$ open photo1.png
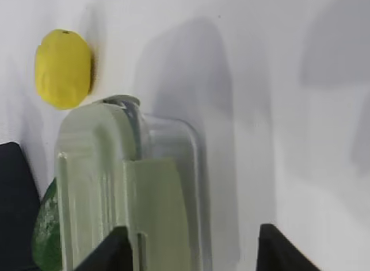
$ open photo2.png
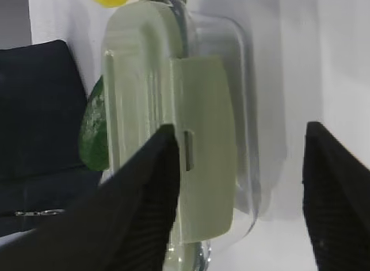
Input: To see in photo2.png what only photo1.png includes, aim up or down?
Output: up
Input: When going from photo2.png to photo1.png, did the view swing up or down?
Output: up
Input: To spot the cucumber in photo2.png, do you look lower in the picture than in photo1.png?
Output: no
